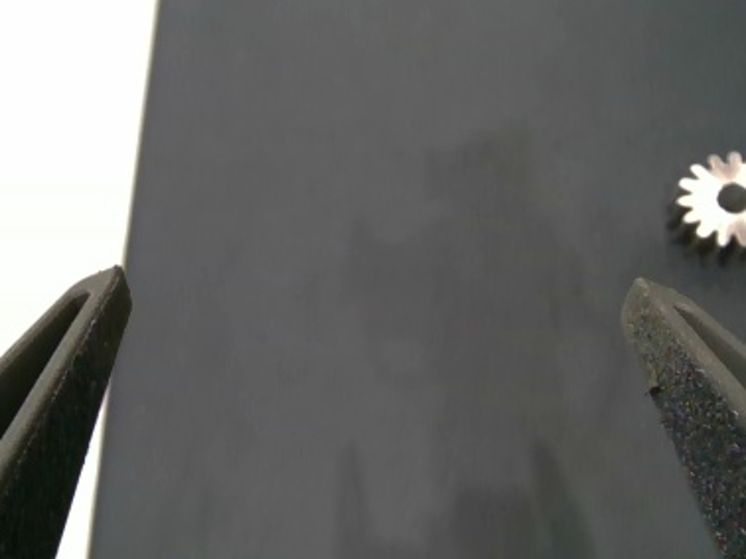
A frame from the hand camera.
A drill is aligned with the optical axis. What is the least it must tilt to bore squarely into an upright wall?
72°

